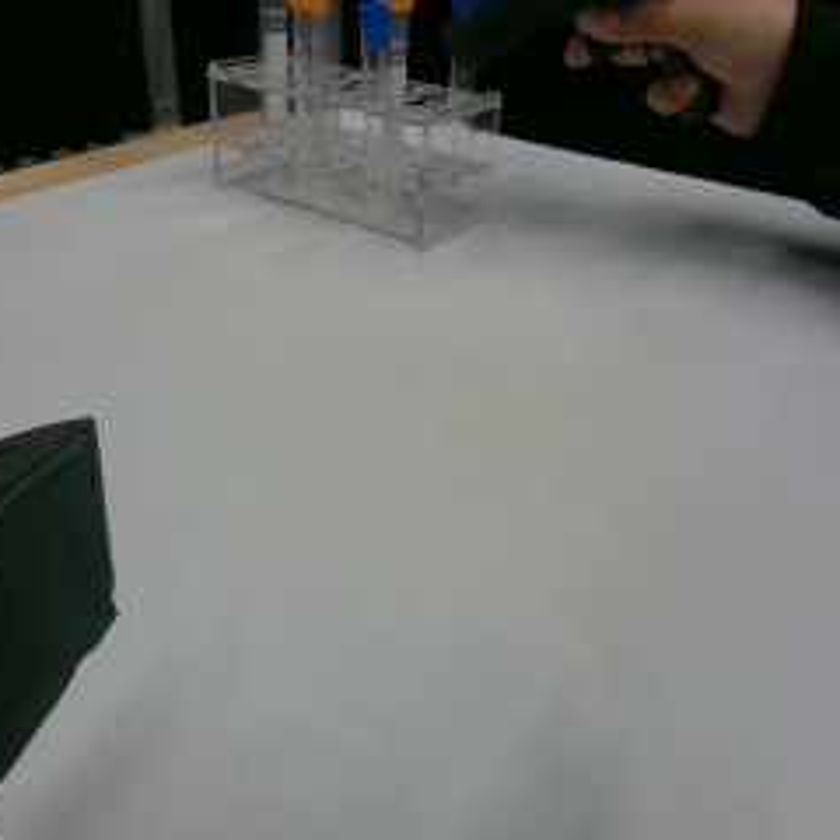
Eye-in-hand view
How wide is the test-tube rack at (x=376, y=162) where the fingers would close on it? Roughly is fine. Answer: Roughly 8 centimeters.
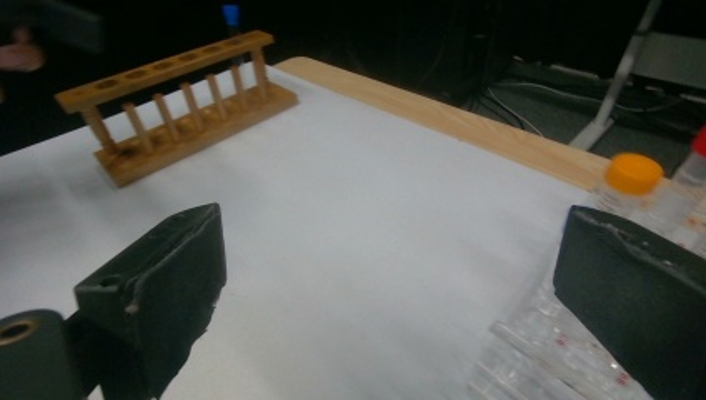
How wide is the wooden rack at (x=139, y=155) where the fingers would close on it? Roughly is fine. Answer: Roughly 11 centimeters.
